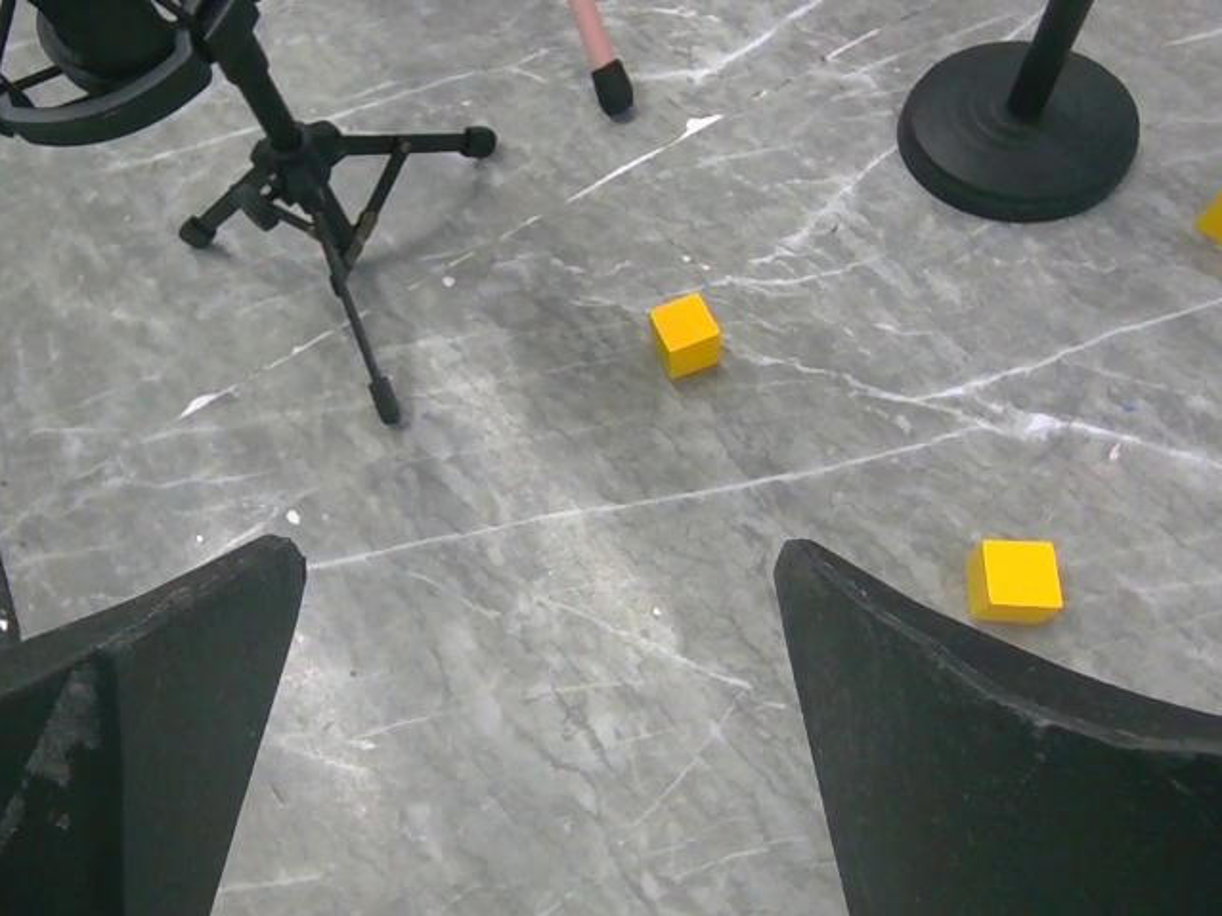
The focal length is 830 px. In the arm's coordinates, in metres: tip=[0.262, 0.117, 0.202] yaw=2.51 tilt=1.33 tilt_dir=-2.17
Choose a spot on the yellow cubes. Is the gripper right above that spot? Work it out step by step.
Yellow cubes: at (685, 333)
Where the gripper would land: (618, 723)
Error right in the image ≈ 0.036 m
Error up in the image ≈ 0.160 m
Image right, in the arm's axes = (cos(yaw), sin(yaw)) = (cos(2.51), sin(2.51)) = (-0.807, 0.590)
Image up, in the arm's axes = (-sin(yaw), cos(yaw)) = (-0.590, -0.807)
Move = error right × image right + error up × image up = 0.036 × (-0.807, 0.590) + 0.160 × (-0.590, -0.807) = (-0.123, -0.108) m
Goal = tip + move = (0.262, 0.117) + (-0.123, -0.108) = (0.139, 0.009) m
Length of the move = √((-0.123)² + (-0.108)²) = 0.164 m
Lined up (within 0.02 m)? 0.164 ≥ 0.02, so no
